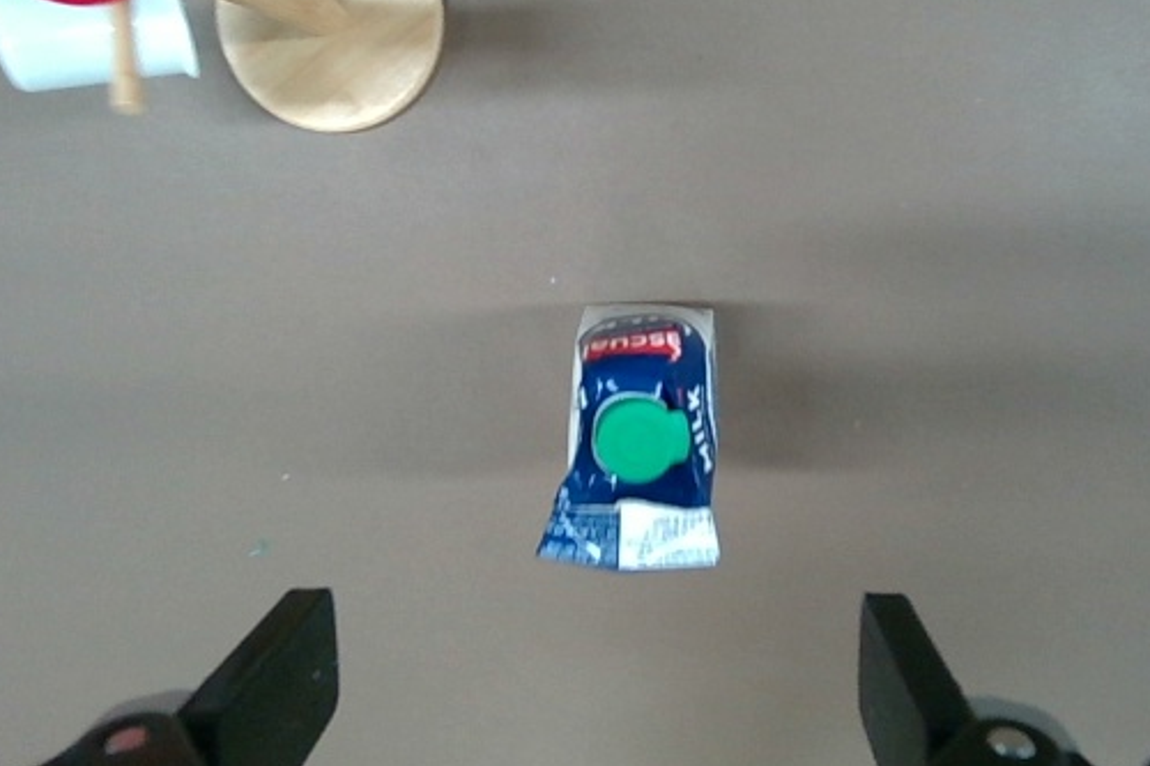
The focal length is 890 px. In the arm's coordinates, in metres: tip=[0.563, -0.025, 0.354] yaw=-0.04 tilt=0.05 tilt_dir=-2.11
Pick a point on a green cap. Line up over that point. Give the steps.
Green cap: pixel (642, 438)
Going straight down, the gripper lands at: (636, 417)
Gap right in the picture ≈ 0.002 m
Gap up in the picture ≈ -0.008 m
Picture right, in the arm's axes = (cos(yaw), sin(yaw)) = (cos(-0.04), sin(-0.04)) = (0.999, -0.040)
Picture up, in the arm's axes = (-sin(yaw), cos(yaw)) = (0.040, 0.999)
Move = gap right × picture right + gap up × picture up = 0.002 × (0.999, -0.040) + (-0.008) × (0.040, 0.999) = (0.002, -0.008) m
New position = tip + move = (0.563, -0.025) + (0.002, -0.008) = (0.565, -0.033) m
Length of the move = √(0.002² + (-0.008)²) = 0.008 m
Already lined up (within 0.02 m)? 0.008 < 0.02, so yes
